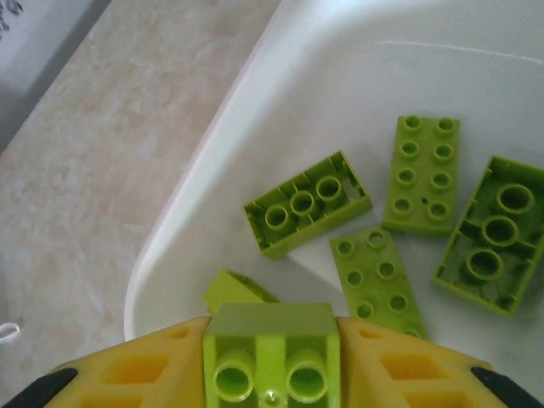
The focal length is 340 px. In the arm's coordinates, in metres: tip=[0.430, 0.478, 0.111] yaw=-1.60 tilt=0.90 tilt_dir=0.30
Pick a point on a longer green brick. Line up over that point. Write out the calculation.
Longer green brick: at (325, 195)
Going straight down, the gripper lands at: (274, 333)
Error right in the image ≈ 0.002 m
Error up in the image ≈ 0.072 m
Image right, in the arm's axes = (cos(yaw), sin(yaw)) = (cos(-1.60), sin(-1.60)) = (-0.029, -1.000)
Image up, in the arm's axes = (-sin(yaw), cos(yaw)) = (1.000, -0.029)
Move = error right × image right + error up × image up = 0.002 × (-0.029, -1.000) + 0.072 × (1.000, -0.029) = (0.072, -0.004) m
Target = tip + move = (0.430, 0.478) + (0.072, -0.004) = (0.502, 0.474) m
Distance to move = √(0.072² + (-0.004)²) = 0.072 m
Lined up before moving (within 0.02 m)? 0.072 ≥ 0.02, so no
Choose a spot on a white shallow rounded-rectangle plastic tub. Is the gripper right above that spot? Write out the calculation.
White shallow rounded-rectangle plastic tub: at (335, 68)
Going straight down, the gripper lands at: (274, 333)
Error right in the image ≈ 0.013 m
Error up in the image ≈ 0.161 m
Image right, in the arm's axes = (cos(yaw), sin(yaw)) = (cos(-1.60), sin(-1.60)) = (-0.029, -1.000)
Image up, in the arm's axes = (-sin(yaw), cos(yaw)) = (1.000, -0.029)
Move = error right × image right + error up × image up = 0.013 × (-0.029, -1.000) + 0.161 × (1.000, -0.029) = (0.161, -0.018) m
Target = tip + move = (0.430, 0.478) + (0.161, -0.018) = (0.591, 0.460) m
Distance to move = √(0.161² + (-0.018)²) = 0.162 m
Lined up (within 0.02 m)? 0.162 ≥ 0.02, so no
